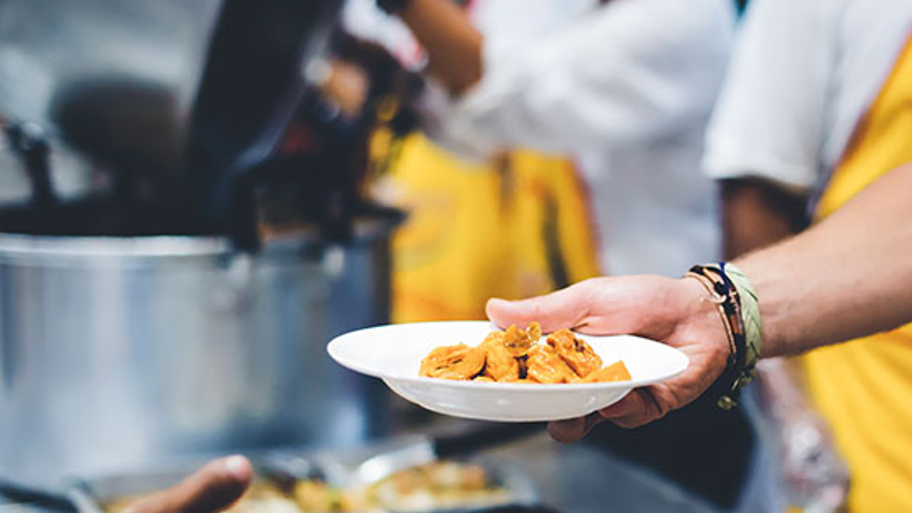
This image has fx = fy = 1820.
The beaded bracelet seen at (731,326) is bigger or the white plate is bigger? Probably the white plate.
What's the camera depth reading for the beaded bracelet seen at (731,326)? Around 1.16m.
